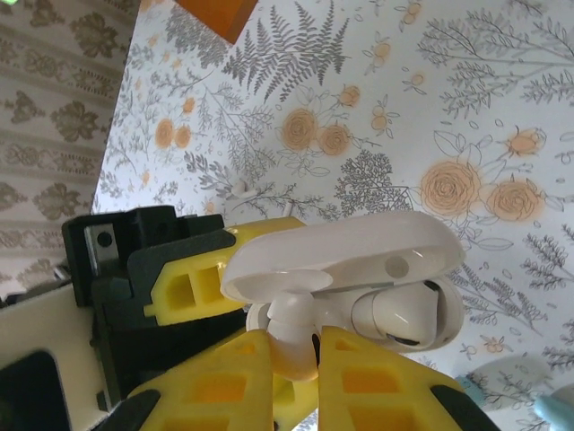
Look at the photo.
Q1. If fog creeps into the image from the top edge, which of the earbud at column 399, row 313 or the lid is swallowed first?
A1. The lid.

Q2. In photo terms, if a rope tied to the lid is pulled leftwards, does the lid move away from the centre or toward the centre?
A2. Toward the centre.

Q3. Would the lid be in the half of this photo touching the neighbouring image if the neighbour went on the left?
A3. No.

Q4. Of right or left, which half of the picture contains the earbud at column 399, row 313?
A4. Right.

